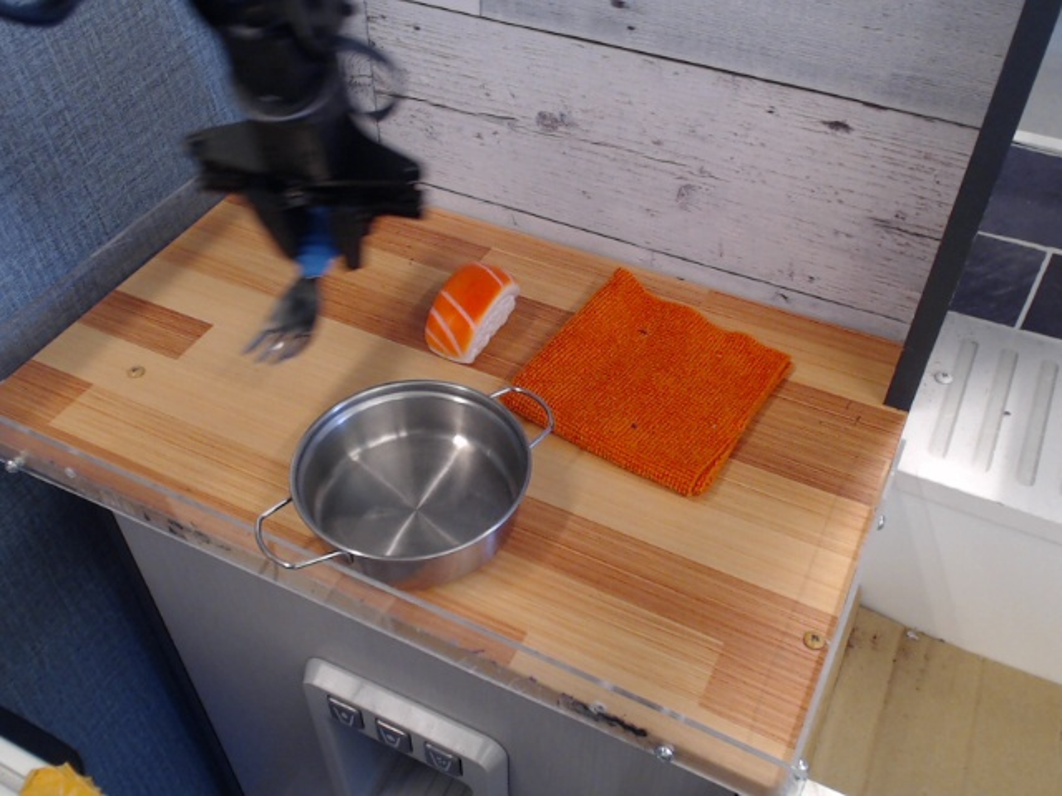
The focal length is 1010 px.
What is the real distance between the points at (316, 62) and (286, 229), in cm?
10.5
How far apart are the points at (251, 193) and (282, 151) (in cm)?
3.5
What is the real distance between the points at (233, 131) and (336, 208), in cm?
5.4
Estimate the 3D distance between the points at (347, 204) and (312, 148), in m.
0.035
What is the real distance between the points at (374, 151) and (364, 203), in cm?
2.4
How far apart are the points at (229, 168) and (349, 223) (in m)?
0.059
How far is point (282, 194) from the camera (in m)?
0.452
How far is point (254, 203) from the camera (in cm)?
44.4
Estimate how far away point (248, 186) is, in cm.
44.2
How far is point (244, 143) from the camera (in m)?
0.434
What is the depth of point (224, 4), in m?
0.362
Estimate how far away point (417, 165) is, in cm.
43.1
